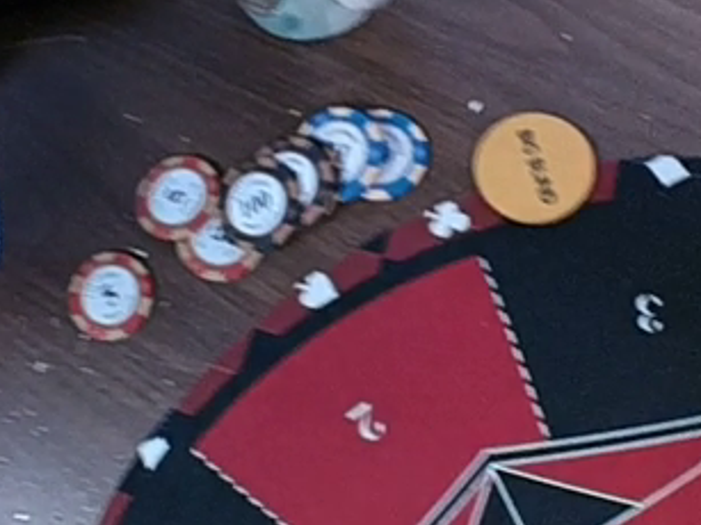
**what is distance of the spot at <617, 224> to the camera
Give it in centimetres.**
I'd say 29.6 centimetres.

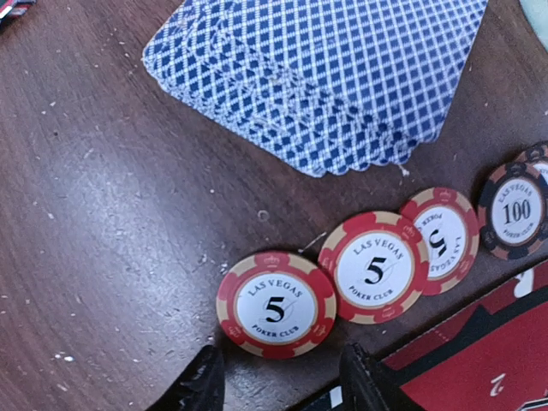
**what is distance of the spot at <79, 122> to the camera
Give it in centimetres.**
I'd say 9.0 centimetres.

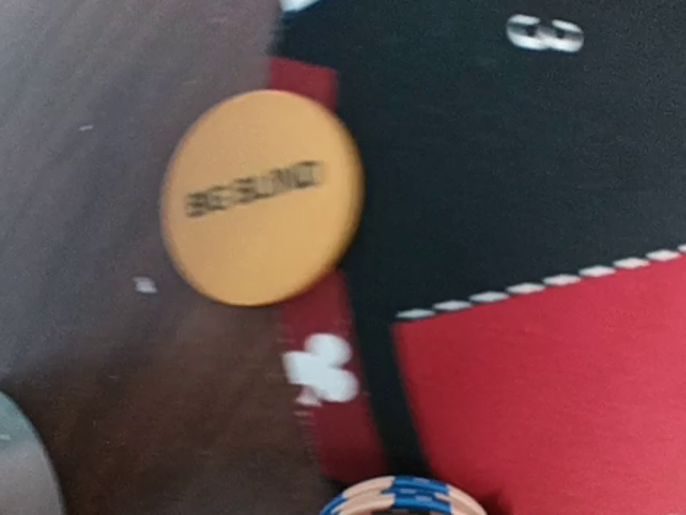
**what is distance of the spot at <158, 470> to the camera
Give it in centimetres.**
I'd say 11.6 centimetres.

